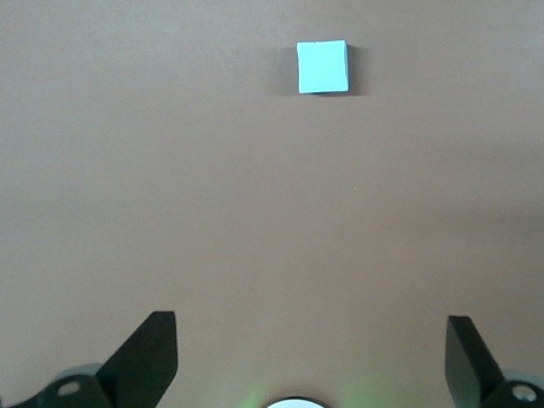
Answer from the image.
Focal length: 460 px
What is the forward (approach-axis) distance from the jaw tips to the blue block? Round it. The blue block is 41 centimetres ahead.
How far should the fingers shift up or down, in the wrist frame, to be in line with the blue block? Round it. 15 centimetres up in the tool frame.
